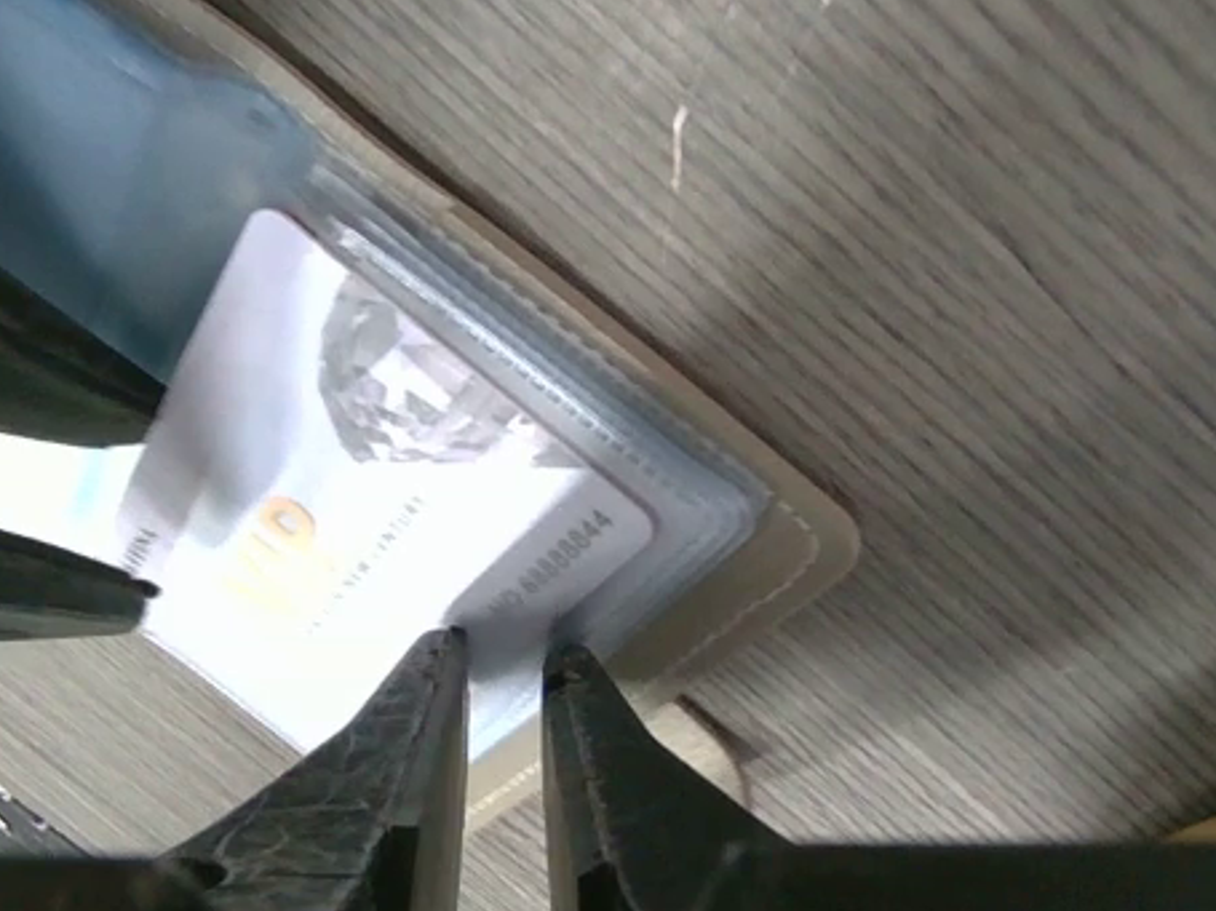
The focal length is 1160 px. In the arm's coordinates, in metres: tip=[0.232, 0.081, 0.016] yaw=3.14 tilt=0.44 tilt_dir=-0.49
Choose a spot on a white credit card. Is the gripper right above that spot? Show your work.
White credit card: at (359, 508)
Going straight down, the gripper lands at: (508, 649)
Error right in the picture ≈ -0.019 m
Error up in the picture ≈ 0.019 m
Picture right, in the arm's axes = (cos(yaw), sin(yaw)) = (cos(3.14), sin(3.14)) = (-1.000, 0.002)
Picture up, in the arm's axes = (-sin(yaw), cos(yaw)) = (-0.002, -1.000)
Move = error right · picture right + error up · picture up = -0.019 · (-1.000, 0.002) + 0.019 · (-0.002, -1.000) = (0.019, -0.019) m
New position = tip + move = (0.232, 0.081) + (0.019, -0.019) = (0.251, 0.062) m
Distance to move = √(0.019² + (-0.019)²) = 0.027 m
Lined up (within 0.02 m)? 0.027 ≥ 0.02, so no
